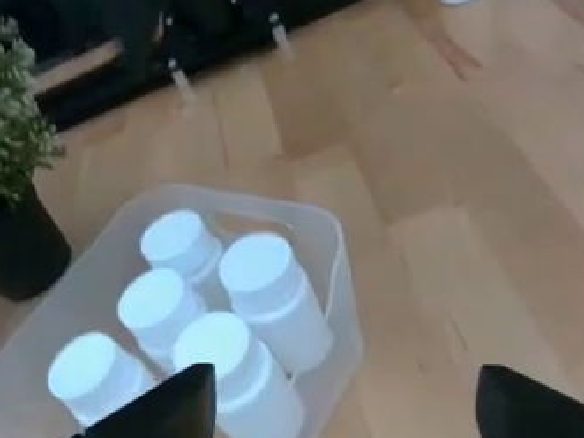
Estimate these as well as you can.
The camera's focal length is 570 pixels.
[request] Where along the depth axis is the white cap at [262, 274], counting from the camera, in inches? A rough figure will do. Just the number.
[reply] 10
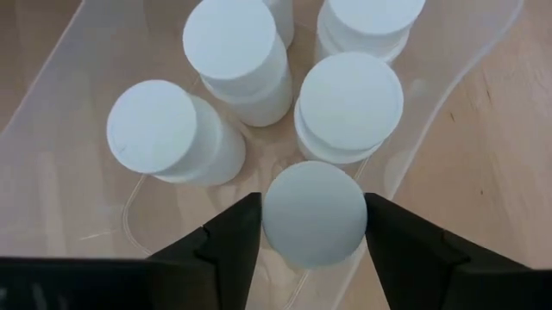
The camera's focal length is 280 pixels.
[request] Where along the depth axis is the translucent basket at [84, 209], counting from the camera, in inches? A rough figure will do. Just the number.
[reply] 7
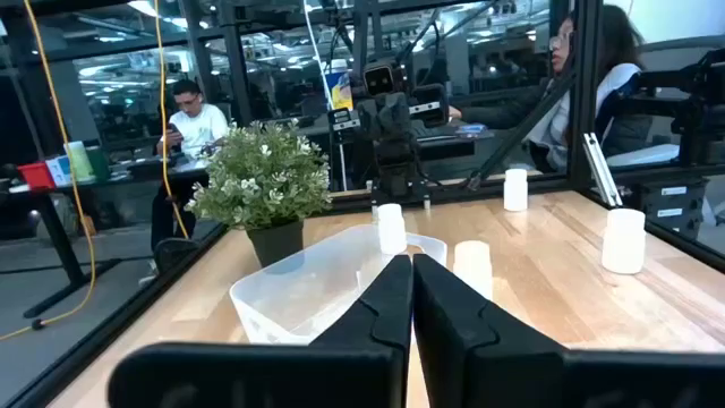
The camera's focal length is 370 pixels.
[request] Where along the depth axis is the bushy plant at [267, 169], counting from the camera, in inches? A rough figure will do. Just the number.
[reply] 19
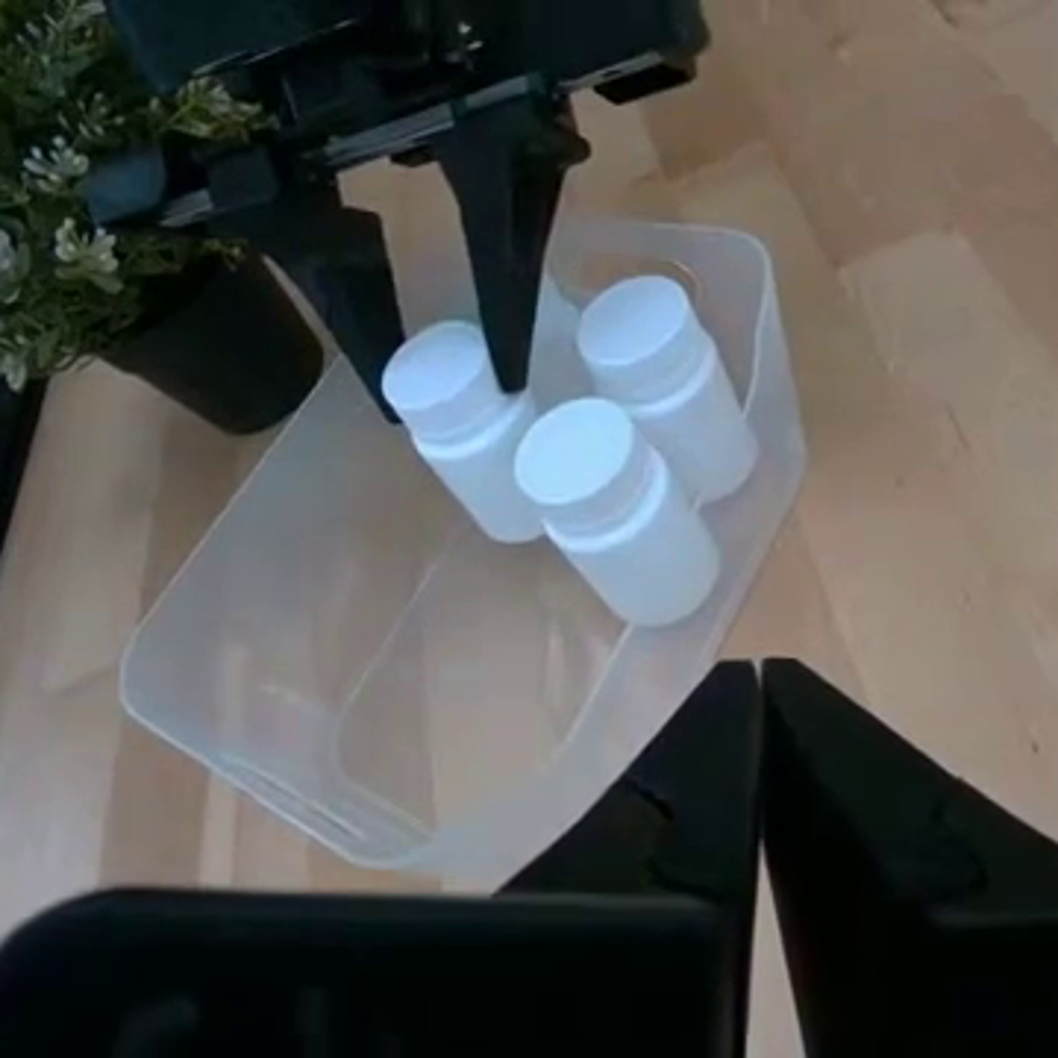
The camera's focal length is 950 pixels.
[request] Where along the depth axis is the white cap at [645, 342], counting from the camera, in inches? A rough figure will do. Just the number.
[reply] 11
